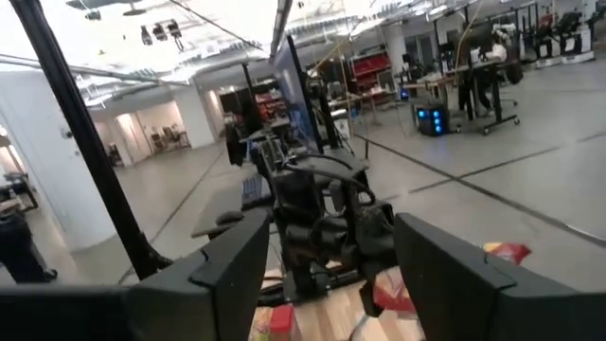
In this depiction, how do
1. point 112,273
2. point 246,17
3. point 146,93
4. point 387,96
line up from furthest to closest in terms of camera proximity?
point 387,96 → point 146,93 → point 246,17 → point 112,273

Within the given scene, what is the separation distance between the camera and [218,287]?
6.2 cm

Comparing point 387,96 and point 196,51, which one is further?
point 387,96

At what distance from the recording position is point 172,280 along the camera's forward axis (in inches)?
2.37

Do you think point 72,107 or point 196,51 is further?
point 196,51

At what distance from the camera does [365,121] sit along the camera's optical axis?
600.9 cm

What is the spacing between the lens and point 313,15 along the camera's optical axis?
5049 mm

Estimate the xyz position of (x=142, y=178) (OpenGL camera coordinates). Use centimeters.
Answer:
(-289.5, -11.2, -553.0)

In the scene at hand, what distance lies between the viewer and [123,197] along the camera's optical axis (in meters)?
0.705

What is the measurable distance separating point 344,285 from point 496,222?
2201 mm

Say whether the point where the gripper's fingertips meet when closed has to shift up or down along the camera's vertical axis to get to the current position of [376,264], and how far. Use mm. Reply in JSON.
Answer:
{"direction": "down", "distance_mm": 87}

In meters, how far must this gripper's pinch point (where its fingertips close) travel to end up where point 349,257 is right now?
0.276

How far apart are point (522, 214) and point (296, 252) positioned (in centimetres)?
271.3

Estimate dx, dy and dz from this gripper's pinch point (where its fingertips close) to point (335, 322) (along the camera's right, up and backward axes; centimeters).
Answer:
(6.3, -32.4, -59.3)

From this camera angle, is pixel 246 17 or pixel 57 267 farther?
pixel 246 17

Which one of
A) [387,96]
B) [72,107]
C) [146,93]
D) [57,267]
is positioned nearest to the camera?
[72,107]

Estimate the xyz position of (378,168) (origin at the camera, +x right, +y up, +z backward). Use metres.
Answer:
(1.056, 0.059, -4.358)

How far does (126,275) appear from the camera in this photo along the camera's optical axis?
308.1cm

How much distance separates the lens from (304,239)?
1.388ft

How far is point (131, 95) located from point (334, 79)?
3.548 meters

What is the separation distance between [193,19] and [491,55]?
4.453 meters

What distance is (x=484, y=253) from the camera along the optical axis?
0.246 feet

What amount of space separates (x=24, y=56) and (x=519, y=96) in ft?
23.047

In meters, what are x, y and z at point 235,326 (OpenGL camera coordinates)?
(-0.016, -0.037, -0.073)

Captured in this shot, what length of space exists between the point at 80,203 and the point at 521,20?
748.0 centimetres

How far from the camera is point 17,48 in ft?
9.470

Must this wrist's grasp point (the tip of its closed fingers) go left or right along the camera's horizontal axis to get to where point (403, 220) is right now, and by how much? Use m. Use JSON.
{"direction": "right", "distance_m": 0.022}
